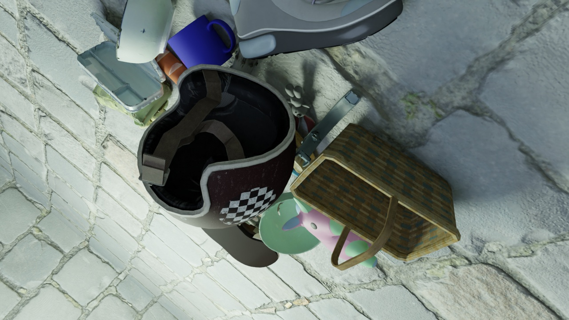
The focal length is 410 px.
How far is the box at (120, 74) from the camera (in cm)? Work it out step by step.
Edge pixels: (92, 15), (165, 76)
Physical span ≈ 19.8 cm
Apparent span = √((165 − 92)² + (76 − 15)²) = 95 px
Depth = focal length × physical span / apparent span = 410 × 19.8 / 95 = 85.5 cm
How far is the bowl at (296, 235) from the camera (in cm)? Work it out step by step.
Edge pixels: (280, 196), (311, 249)
Physical span ≈ 13.7 cm
Apparent span = √((311 − 280)² + (249 − 196)²) = 61 px
Depth = focal length × physical span / apparent span = 410 × 13.7 / 61 = 92.1 cm
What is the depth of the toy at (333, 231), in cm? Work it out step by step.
Edge pixels: (287, 220), (376, 263)
Physical span ≈ 19.9 cm
Apparent span = √((376 − 287)² + (263 − 220)²) = 99 px
Depth = focal length × physical span / apparent span = 410 × 19.9 / 99 = 82.4 cm
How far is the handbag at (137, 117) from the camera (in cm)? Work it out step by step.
Edge pixels: (93, 95), (172, 90)
Physical span ≈ 18.3 cm
Apparent span = √((172 − 93)² + (95 − 90)²) = 79 px
Depth = focal length × physical span / apparent span = 410 × 18.3 / 79 = 95.0 cm
